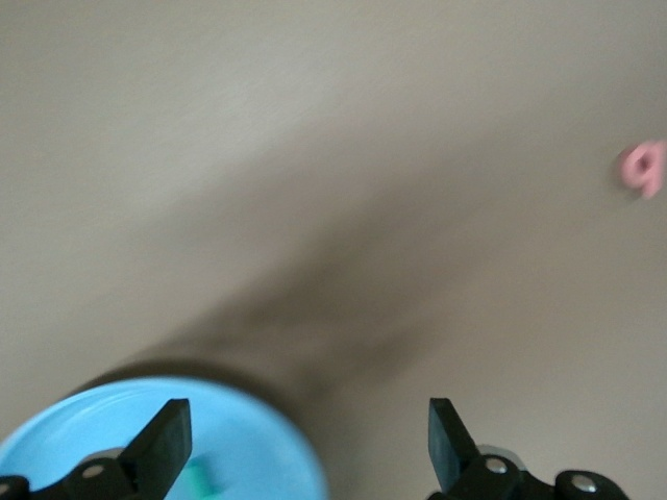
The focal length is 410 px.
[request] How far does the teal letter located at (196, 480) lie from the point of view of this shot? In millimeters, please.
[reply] Its depth is about 257 mm.
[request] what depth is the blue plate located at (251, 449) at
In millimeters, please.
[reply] 255 mm or so.
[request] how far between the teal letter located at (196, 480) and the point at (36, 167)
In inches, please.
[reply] roughly 8 in
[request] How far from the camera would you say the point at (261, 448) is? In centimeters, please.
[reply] Estimated at 26 cm.
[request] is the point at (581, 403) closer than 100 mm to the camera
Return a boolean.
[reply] False
